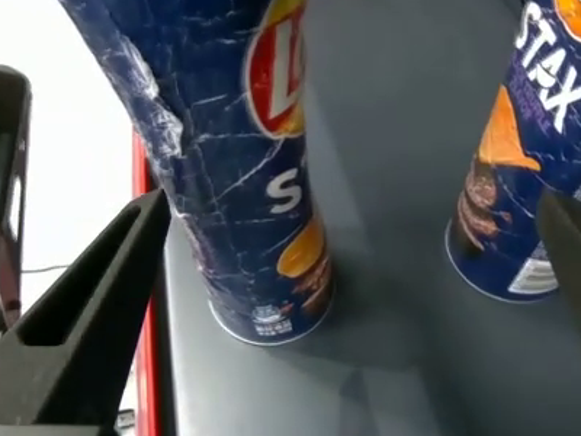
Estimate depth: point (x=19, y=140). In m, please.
0.496 metres.
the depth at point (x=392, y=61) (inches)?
13.8 inches, roughly.
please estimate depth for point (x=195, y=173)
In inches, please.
Close to 4.6 inches.
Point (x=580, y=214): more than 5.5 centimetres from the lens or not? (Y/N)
Y
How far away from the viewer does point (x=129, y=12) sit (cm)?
8.4 centimetres from the camera.
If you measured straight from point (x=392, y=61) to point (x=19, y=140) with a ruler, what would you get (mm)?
approx 383 millimetres
